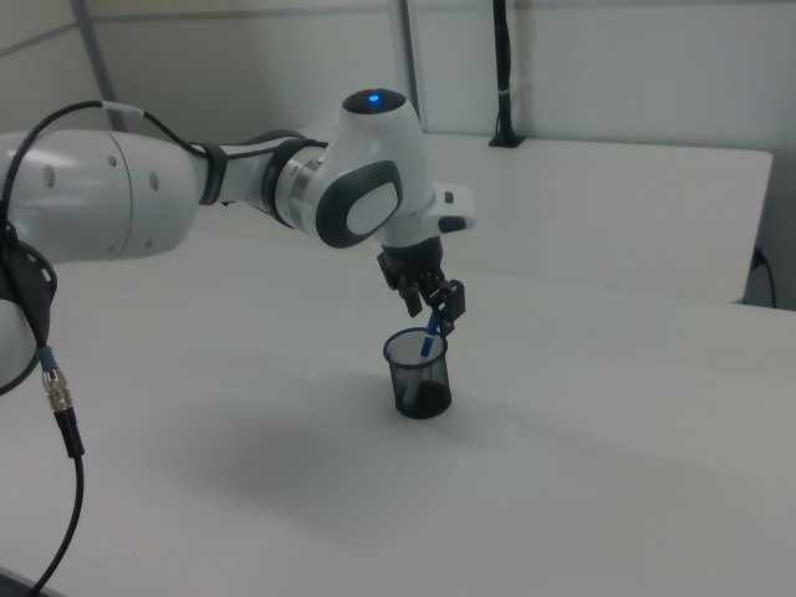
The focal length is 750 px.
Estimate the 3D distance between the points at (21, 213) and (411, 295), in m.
0.577
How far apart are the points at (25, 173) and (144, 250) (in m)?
0.115
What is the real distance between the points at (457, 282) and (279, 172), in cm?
26.9
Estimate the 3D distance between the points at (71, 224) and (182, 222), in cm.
9.3
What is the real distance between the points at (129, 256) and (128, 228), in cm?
3.5
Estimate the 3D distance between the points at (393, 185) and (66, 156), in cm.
34.0
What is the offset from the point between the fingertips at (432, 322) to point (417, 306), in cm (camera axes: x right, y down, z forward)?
-2.1, -2.2, 1.4
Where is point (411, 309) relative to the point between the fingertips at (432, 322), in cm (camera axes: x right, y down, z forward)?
-2.9, -1.9, 0.6
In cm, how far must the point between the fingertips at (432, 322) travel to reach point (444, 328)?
4.0
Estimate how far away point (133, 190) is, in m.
0.614
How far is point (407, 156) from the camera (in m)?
0.826
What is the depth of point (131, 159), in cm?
61.2
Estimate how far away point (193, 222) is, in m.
0.667
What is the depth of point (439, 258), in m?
0.951
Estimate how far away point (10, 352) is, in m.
0.520
